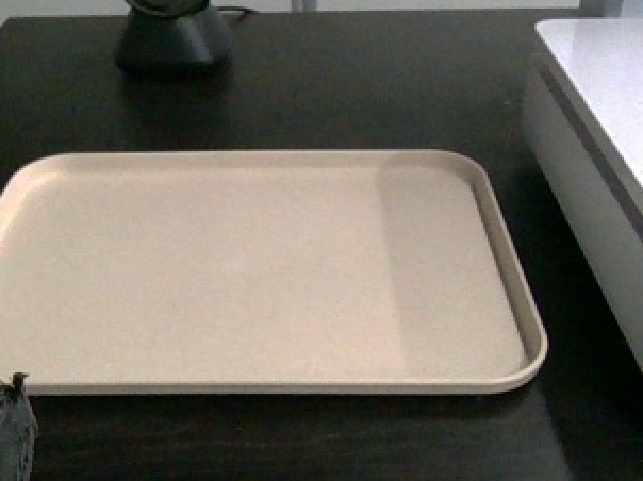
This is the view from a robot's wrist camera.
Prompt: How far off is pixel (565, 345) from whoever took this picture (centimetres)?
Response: 42.8

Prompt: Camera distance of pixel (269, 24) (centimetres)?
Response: 82.3

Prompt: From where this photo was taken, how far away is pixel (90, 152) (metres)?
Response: 0.587

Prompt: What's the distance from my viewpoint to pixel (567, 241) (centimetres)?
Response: 50.3

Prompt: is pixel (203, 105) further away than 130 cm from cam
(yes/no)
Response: No.

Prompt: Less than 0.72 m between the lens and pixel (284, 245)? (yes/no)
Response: Yes.

